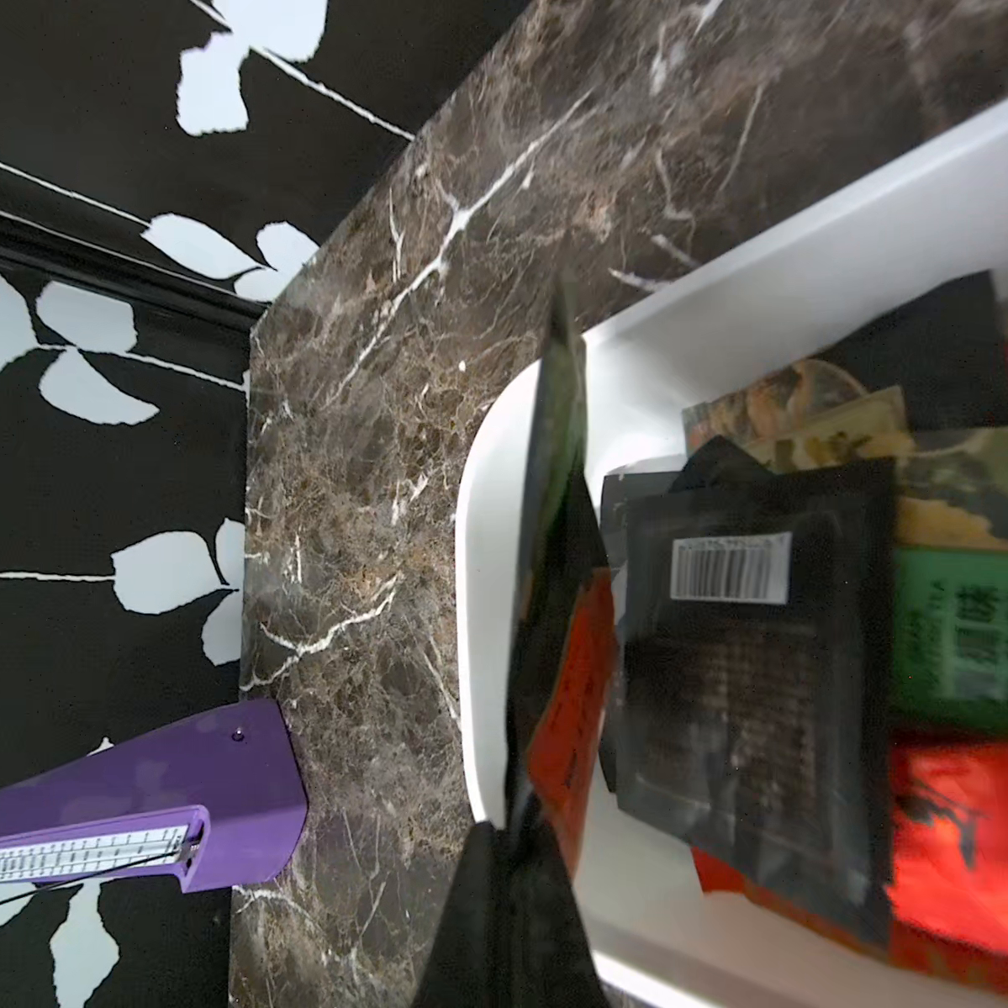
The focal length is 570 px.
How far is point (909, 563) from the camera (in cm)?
11.3
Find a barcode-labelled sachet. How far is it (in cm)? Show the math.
Pixel: (725, 568)
Endpoints: (728, 601), (732, 537)
Size in pixels = √((732 − 728)² + (601 − 537)²) = 64 px
Actual size ≈ 1.5 cm
Depth = focal length × actual size ÷ size in pixels = 570 × 1.5 ÷ 64 = 13.4 cm
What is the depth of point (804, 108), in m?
0.190
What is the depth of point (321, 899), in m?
0.385
